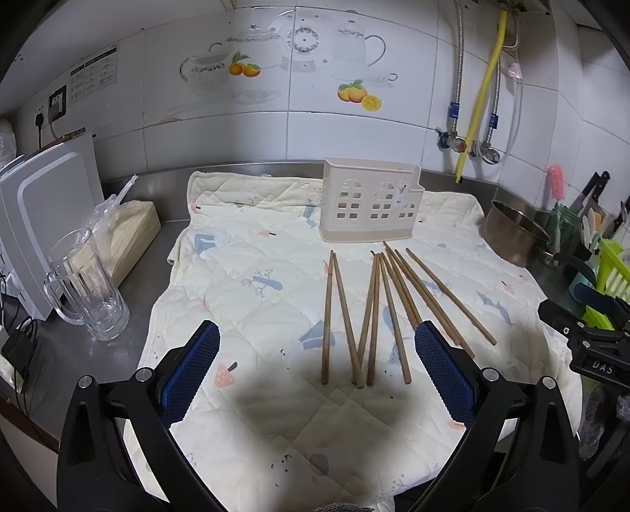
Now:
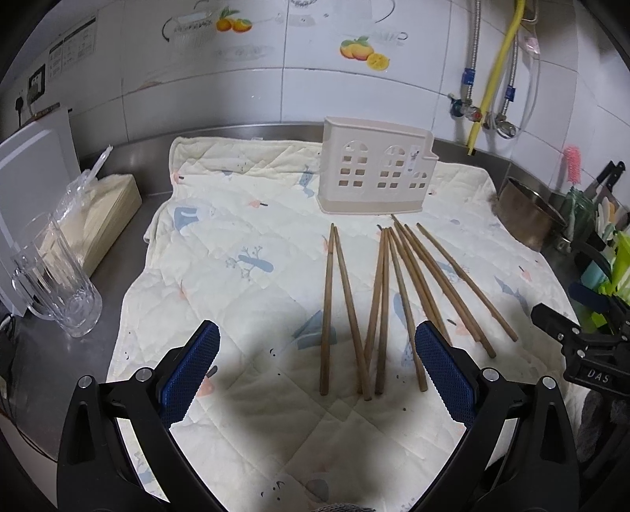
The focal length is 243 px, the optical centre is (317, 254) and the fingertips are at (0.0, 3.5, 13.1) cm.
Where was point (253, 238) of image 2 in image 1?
[265, 263]
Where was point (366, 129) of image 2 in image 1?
[359, 169]
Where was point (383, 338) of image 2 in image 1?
[373, 342]
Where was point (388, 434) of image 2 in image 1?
[379, 417]
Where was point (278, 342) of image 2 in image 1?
[287, 344]
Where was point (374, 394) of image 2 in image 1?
[366, 385]
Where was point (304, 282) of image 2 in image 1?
[309, 299]
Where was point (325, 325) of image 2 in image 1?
[325, 331]
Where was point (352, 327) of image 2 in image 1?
[347, 333]
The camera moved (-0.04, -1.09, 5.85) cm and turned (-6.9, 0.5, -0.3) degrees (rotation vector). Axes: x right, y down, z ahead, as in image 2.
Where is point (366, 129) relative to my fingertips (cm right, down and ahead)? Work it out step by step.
In image 1: (359, 169)
Lens distortion: too large to triangulate
Depth ≈ 28.9 cm
Right of the camera ≈ 6.6 cm
Down from the camera ≈ -16.6 cm
From the fingertips = (right, down, depth) − fingertips = (6.6, -16.6, 28.9) − (0.0, 3.5, 13.1) = (6.6, -20.1, 15.8) cm
Would closing now pinch that exact spot? no
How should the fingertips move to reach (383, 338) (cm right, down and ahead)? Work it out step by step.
In image 1: (373, 342)
Lens distortion: small
With the camera's turn undone = (373, 342) rotated by (6.9, -0.5, 0.3) degrees = (368, 310)
Shift in y = 310 − 338 = -28 px
Pixels from centre = 310 − 254 = 56 px
Depth = (focal length × move down − pixels from centre × move ahead) ÷ shift = (243 × (-1.09) − 56 × 5.85) ÷ (-28) = (-264.87 − 327.6) ÷ (-28) = -592.47 ÷ (-28) = 21.2 cm
Right of the camera ≈ 6.2 cm
Down from the camera ≈ 7.9 cm
From the fingertips = (right, down, depth) − fingertips = (6.2, 7.9, 21.2) − (0.0, 3.5, 13.1) = (6.2, 4.4, 8.1) cm
Would closing now pinch that exact spot? no
